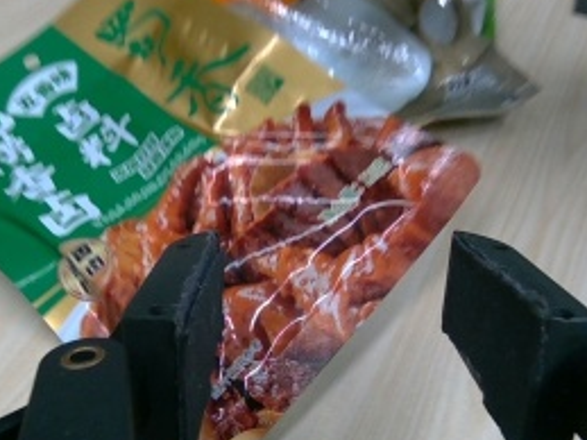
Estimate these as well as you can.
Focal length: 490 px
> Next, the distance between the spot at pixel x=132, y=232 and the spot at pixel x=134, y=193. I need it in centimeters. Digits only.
2.2
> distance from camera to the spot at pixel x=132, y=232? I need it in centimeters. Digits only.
19.5
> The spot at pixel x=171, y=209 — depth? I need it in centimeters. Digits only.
20.3
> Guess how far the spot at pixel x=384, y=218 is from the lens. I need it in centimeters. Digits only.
19.5
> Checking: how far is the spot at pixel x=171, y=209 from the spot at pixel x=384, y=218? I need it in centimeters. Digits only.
8.7
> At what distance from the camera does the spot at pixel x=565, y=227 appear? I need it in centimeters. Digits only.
22.3
